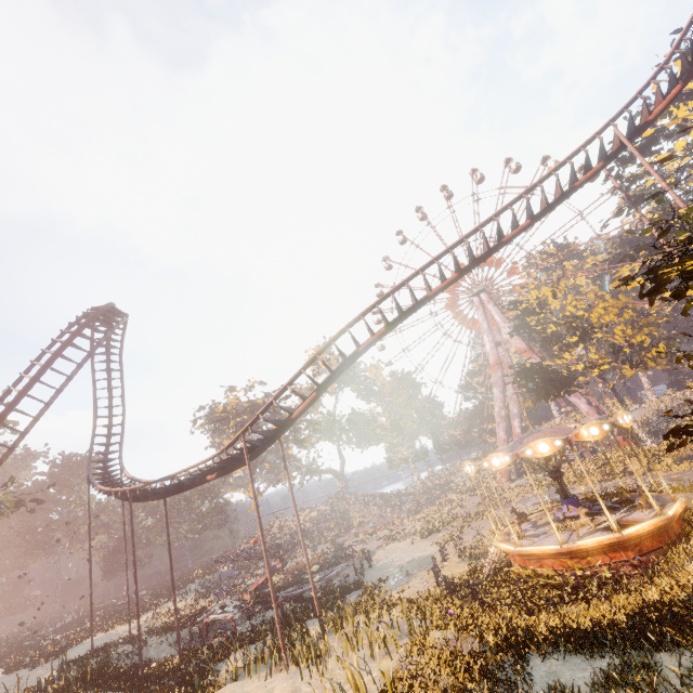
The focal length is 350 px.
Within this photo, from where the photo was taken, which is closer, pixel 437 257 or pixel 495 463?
pixel 495 463

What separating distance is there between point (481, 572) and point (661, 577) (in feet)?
26.1

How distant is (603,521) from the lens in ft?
48.4

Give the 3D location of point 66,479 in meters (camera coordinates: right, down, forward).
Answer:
(-51.17, 24.25, 63.34)

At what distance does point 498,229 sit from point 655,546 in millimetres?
14307

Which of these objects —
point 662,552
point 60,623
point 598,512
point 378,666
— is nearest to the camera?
point 378,666

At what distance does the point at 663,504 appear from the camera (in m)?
14.6

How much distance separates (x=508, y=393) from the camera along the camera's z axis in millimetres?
51156

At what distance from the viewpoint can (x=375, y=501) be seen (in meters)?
59.9

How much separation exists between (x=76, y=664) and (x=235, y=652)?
12.2 m

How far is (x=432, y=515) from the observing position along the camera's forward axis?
130ft

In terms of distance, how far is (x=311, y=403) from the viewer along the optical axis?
53.3 ft

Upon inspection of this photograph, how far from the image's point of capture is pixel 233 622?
815 inches

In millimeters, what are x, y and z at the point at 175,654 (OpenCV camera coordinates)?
(-10720, 19365, 21781)

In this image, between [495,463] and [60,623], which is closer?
[495,463]

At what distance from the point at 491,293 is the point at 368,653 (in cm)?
5349

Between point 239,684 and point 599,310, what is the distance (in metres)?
34.9

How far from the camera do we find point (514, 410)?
5409 centimetres

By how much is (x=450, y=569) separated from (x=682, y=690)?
15.7 m

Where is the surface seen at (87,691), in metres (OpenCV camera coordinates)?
(-11.17, 14.86, 14.93)

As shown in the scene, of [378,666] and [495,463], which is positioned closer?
[378,666]

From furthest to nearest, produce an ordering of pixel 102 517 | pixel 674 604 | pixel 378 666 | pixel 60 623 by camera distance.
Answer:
pixel 102 517
pixel 60 623
pixel 378 666
pixel 674 604

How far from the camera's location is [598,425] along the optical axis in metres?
13.9
